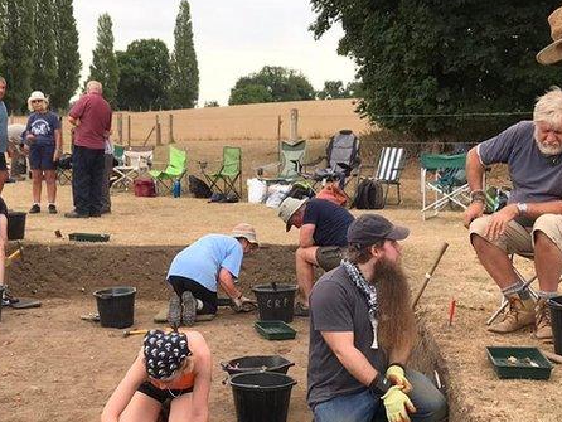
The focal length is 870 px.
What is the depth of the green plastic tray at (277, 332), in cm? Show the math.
Endpoints: (255, 330), (295, 330)
Real span ≈ 33.1 cm
Span in the image = 295 − 255 = 40 px
Distance = focal length × real span ÷ span in the image = 870 × 33.1 ÷ 40 = 719.9 cm
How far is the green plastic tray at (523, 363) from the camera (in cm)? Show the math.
Endpoints: (489, 362), (551, 364)
Real span ≈ 33.8 cm
Span in the image = √((551 − 489)² + (364 − 362)²) = 62 px
Distance = focal length × real span ÷ span in the image = 870 × 33.8 ÷ 62 = 474.3 cm
